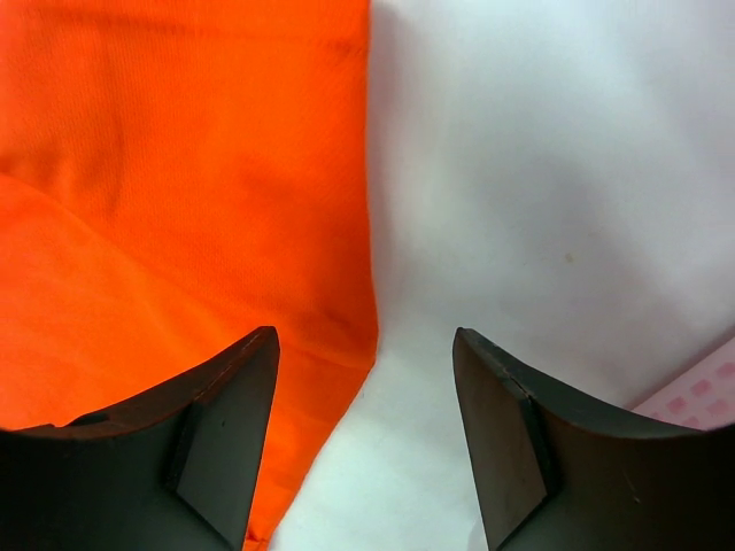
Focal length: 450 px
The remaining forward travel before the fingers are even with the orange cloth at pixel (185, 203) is 4.5cm.
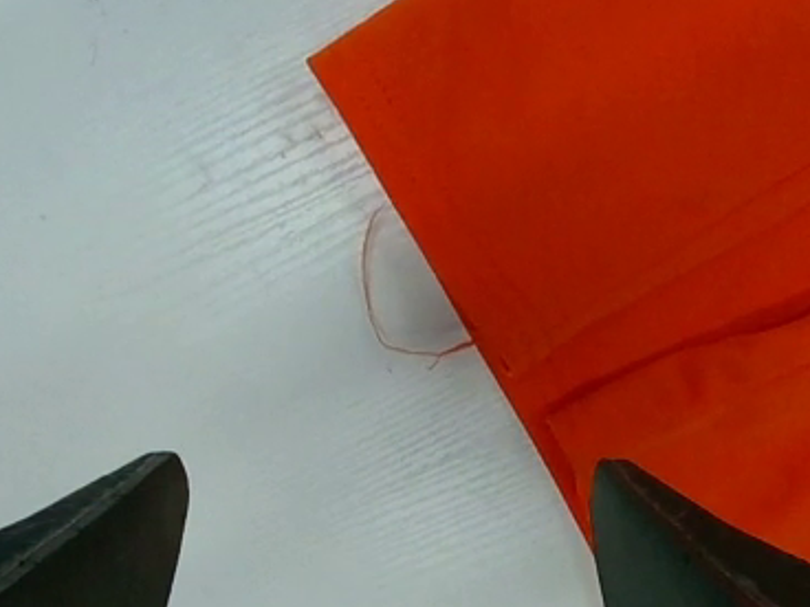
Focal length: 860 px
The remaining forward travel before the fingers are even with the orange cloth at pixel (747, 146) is 14.0cm.
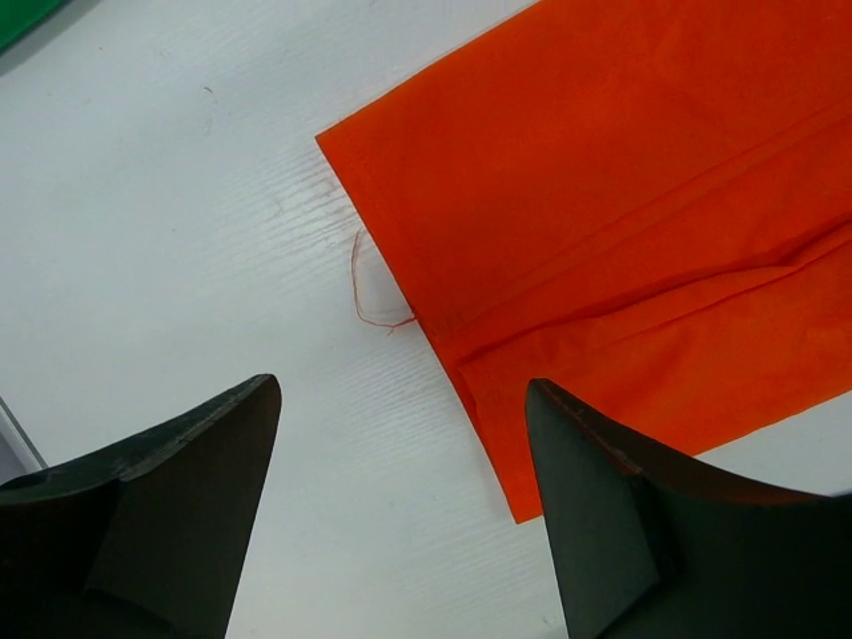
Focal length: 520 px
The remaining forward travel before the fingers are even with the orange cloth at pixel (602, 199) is 13.3cm.
